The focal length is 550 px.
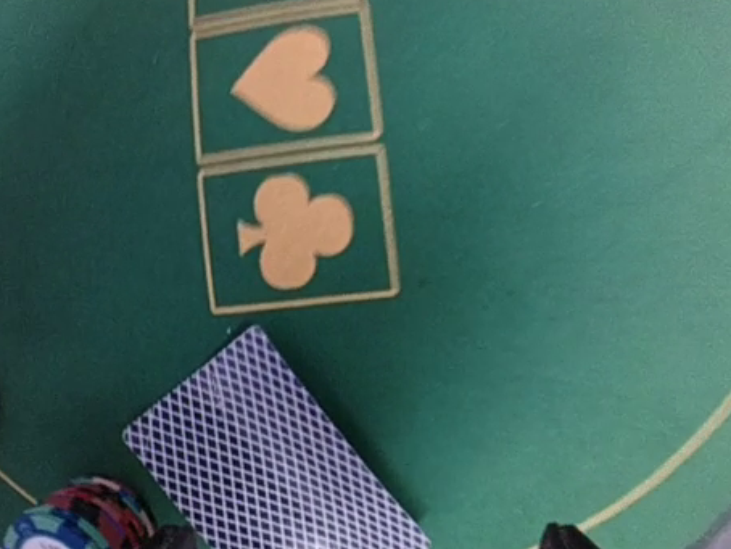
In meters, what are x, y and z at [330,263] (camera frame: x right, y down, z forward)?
(-0.010, -0.003, 0.157)

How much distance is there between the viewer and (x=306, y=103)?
0.509 ft

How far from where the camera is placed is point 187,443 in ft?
0.518

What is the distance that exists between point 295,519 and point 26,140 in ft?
0.504

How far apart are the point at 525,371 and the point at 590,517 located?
0.187 feet

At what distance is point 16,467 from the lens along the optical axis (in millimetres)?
166

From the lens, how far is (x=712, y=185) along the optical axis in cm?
15.0

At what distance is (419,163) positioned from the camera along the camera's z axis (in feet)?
0.507

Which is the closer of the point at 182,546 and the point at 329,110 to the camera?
the point at 182,546

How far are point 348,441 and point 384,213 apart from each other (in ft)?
0.224

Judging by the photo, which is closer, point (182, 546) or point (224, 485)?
point (182, 546)

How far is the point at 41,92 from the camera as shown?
0.159 meters

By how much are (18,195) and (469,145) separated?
0.490ft

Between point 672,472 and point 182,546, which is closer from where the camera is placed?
point 182,546

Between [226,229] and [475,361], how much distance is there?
0.271ft

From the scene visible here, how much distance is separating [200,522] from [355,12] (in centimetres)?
16.4

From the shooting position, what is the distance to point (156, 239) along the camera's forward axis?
159mm

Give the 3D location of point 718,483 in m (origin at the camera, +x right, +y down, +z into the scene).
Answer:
(0.123, 0.072, 0.154)

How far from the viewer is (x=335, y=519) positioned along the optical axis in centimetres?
15.5

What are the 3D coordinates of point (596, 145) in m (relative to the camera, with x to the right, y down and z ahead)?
(0.069, -0.039, 0.152)

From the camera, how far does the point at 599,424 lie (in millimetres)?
155
